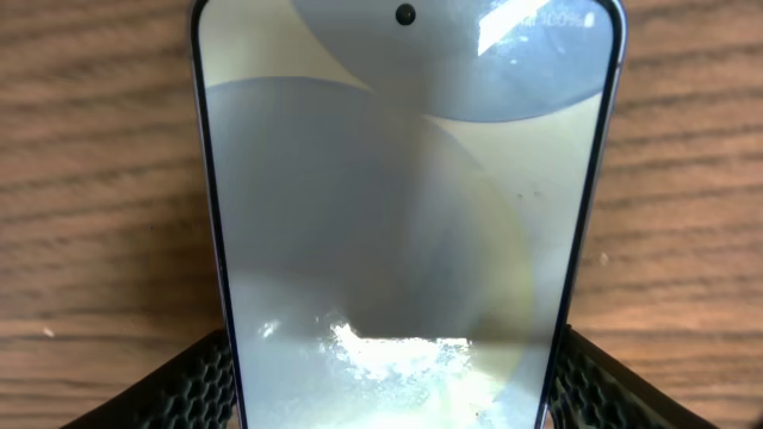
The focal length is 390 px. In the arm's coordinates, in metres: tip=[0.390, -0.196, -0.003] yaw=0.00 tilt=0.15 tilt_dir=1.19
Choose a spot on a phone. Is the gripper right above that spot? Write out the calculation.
Phone: at (403, 118)
Spot straight below the gripper: (378, 352)
Gap right in the picture ≈ 0.004 m
Gap up in the picture ≈ 0.056 m
Picture right, in the arm's axes = (cos(yaw), sin(yaw)) = (cos(0.00), sin(0.00)) = (1.000, 0.000)
Picture up, in the arm's axes = (-sin(yaw), cos(yaw)) = (0.000, 1.000)
Move = gap right × picture right + gap up × picture up = 0.004 × (1.000, 0.000) + 0.056 × (0.000, 1.000) = (0.004, 0.056) m
Goal = tip + move = (0.390, -0.196) + (0.004, 0.056) = (0.394, -0.140) m
Length of the move = √(0.004² + 0.056²) = 0.056 m
Lined up (within 0.02 m)? 0.056 ≥ 0.02, so no
